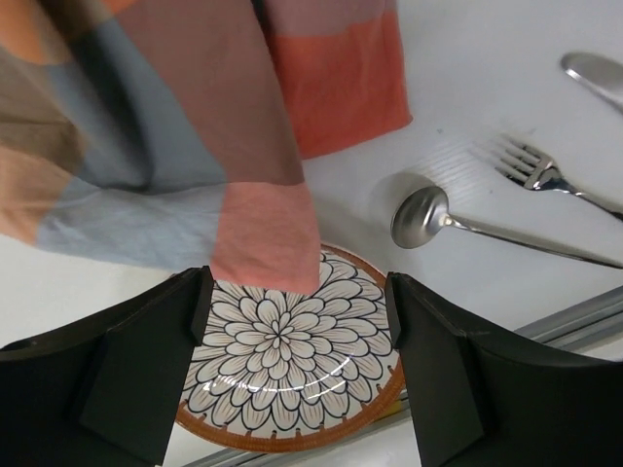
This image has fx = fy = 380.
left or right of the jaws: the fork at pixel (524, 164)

right

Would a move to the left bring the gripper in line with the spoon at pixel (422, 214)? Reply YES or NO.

NO

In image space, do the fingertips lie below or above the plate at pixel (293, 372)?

above

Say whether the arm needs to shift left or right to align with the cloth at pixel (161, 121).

left

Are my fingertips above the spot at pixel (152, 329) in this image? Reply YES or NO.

YES

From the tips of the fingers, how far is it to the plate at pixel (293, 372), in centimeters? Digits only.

20.3

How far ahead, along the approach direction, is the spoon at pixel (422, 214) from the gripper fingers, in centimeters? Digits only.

9.7

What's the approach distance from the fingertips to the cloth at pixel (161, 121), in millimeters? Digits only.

116

